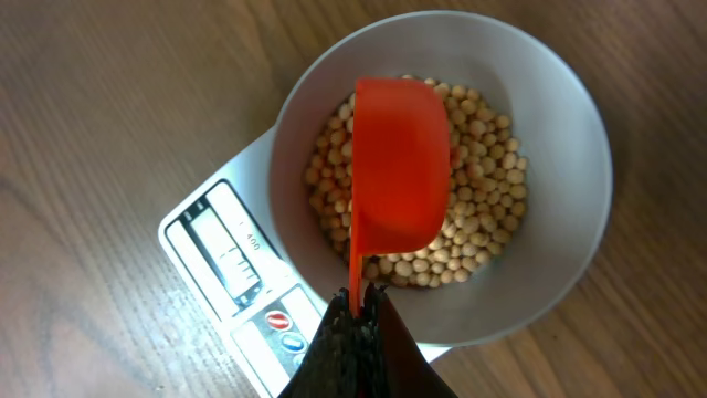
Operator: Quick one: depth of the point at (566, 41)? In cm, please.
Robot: 20.0 cm
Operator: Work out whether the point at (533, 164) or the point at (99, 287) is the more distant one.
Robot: the point at (99, 287)
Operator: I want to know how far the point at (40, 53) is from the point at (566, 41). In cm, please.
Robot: 33.9 cm
